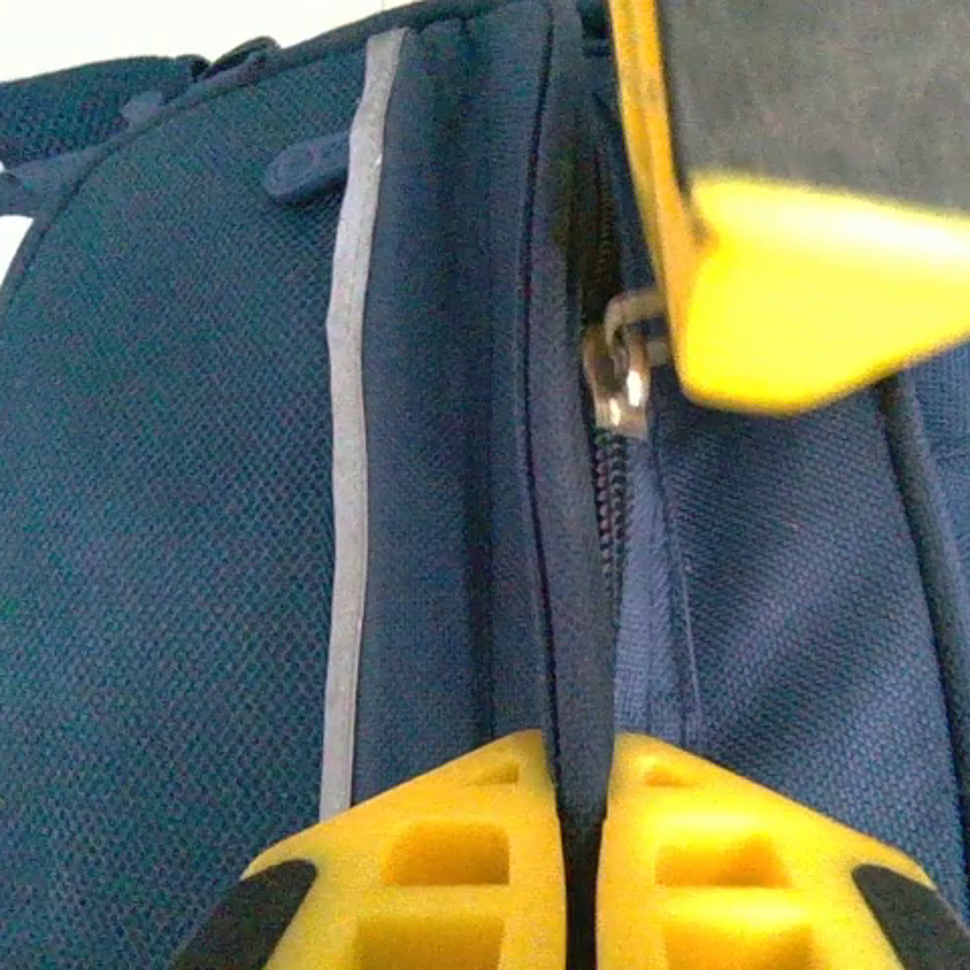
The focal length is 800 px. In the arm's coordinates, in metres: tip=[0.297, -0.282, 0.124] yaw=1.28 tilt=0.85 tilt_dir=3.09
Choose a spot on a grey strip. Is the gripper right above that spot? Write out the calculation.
Grey strip: at (350, 405)
Where the gripper would land: (602, 783)
Error right in the picture ≈ -0.040 m
Error up in the picture ≈ 0.057 m
Picture right, in the arm's axes = (cos(yaw), sin(yaw)) = (cos(1.28), sin(1.28)) = (0.287, 0.958)
Picture up, in the arm's axes = (-sin(yaw), cos(yaw)) = (-0.958, 0.287)
Move = error right * picture right + error up * picture up = -0.040 * (0.287, 0.958) + 0.057 * (-0.958, 0.287) = (-0.066, -0.022) m
Target = tip + move = (0.297, -0.282) + (-0.066, -0.022) = (0.231, -0.304) m
Distance to move = sqrt((-0.066)^2 + (-0.022)^2) = 0.070 m
Lined up (within 0.02 m)? 0.070 >= 0.02, so no
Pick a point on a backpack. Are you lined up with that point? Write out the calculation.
Backpack: at (148, 526)
Where the gripper would land: (602, 783)
Error right in the picture ≈ -0.082 m
Error up in the picture ≈ 0.042 m
Picture right, in the arm's axes = (cos(yaw), sin(yaw)) = (cos(1.28), sin(1.28)) = (0.287, 0.958)
Picture up, in the arm's axes = (-sin(yaw), cos(yaw)) = (-0.958, 0.287)
Move = error right * picture right + error up * picture up = -0.082 * (0.287, 0.958) + 0.042 * (-0.958, 0.287) = (-0.064, -0.067) m
Target = tip + move = (0.297, -0.282) + (-0.064, -0.067) = (0.233, -0.349) m
Distance to move = sqrt((-0.064)^2 + (-0.067)^2) = 0.093 m
Lined up (within 0.02 m)? 0.093 >= 0.02, so no
